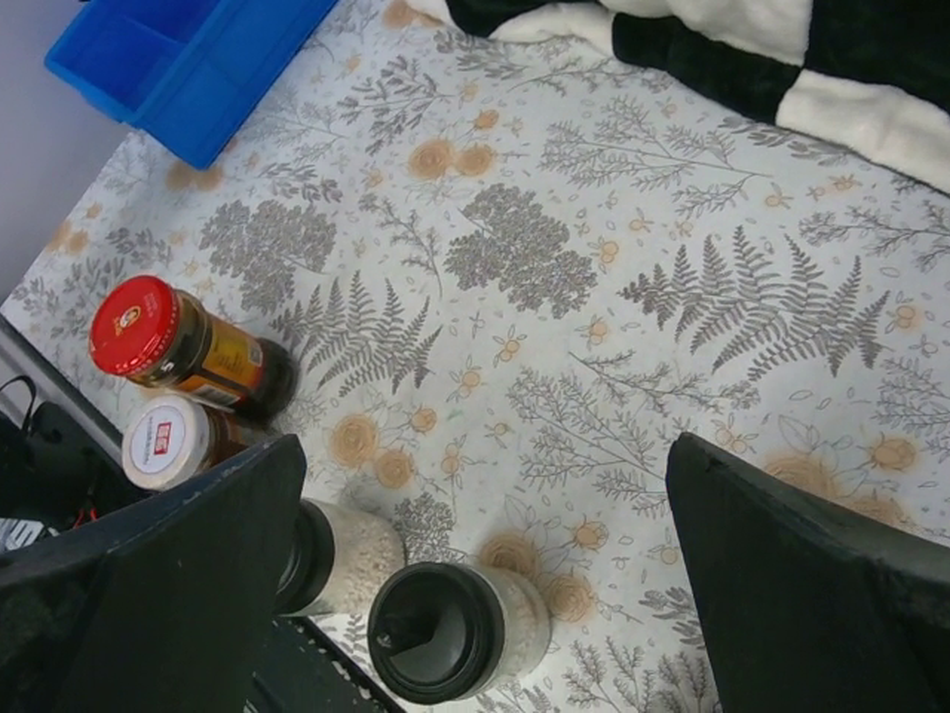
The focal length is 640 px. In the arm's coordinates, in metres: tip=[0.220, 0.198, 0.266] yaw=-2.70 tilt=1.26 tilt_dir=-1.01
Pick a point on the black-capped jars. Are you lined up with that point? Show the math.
Black-capped jars: pixel (340, 554)
Spot straight below the gripper: (640, 544)
Offset right in the image ≈ -0.152 m
Offset up in the image ≈ -0.008 m
Image right, in the arm's axes = (cos(yaw), sin(yaw)) = (cos(-2.70), sin(-2.70)) = (-0.904, -0.427)
Image up, in the arm's axes = (-sin(yaw), cos(yaw)) = (0.427, -0.904)
Move = offset right * image right + offset up * image up = -0.152 * (-0.904, -0.427) + (-0.008) * (0.427, -0.904) = (0.134, 0.072) m
Target = tip + move = (0.220, 0.198) + (0.134, 0.072) = (0.354, 0.270) m
Length of the move = sqrt(0.134^2 + 0.072^2) = 0.152 m
Lined up (within 0.02 m)? 0.152 >= 0.02, so no
